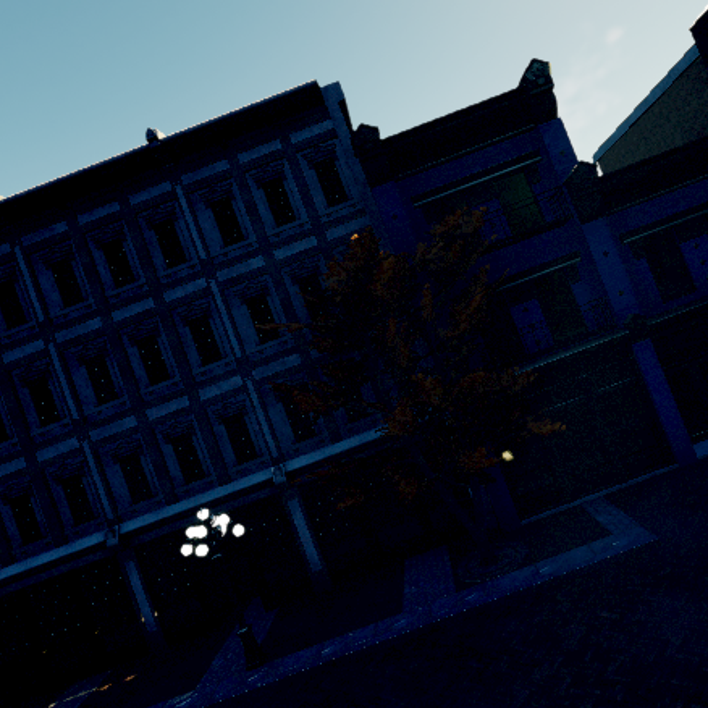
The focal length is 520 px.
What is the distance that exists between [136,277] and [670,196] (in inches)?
602

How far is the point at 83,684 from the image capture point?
15.3m

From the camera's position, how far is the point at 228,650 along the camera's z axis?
13521 millimetres

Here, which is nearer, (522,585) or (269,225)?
(522,585)

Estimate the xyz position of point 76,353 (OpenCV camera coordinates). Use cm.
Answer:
(-792, -7, 1563)

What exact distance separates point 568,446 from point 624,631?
604 centimetres

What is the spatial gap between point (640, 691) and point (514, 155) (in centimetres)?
1239

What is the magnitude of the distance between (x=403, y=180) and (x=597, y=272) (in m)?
5.94

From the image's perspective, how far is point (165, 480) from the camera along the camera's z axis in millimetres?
15266

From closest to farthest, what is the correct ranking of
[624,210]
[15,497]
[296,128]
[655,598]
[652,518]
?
[655,598], [652,518], [624,210], [296,128], [15,497]

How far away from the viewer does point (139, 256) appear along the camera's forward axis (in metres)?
15.4

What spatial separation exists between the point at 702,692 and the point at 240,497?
1148cm

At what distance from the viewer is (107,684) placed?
14.6m

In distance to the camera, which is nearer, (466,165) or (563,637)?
(563,637)

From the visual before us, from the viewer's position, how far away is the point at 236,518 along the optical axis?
594 inches

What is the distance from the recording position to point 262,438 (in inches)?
597

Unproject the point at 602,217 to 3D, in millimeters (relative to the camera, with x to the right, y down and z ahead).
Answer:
(6780, -3748, 13481)

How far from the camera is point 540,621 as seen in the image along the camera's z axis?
31.1ft

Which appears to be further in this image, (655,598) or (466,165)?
(466,165)

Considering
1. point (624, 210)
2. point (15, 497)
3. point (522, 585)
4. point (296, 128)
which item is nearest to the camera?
point (522, 585)

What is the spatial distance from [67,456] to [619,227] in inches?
664

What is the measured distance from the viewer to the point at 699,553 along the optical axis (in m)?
9.45

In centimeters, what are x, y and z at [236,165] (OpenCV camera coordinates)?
(-333, -546, 1508)
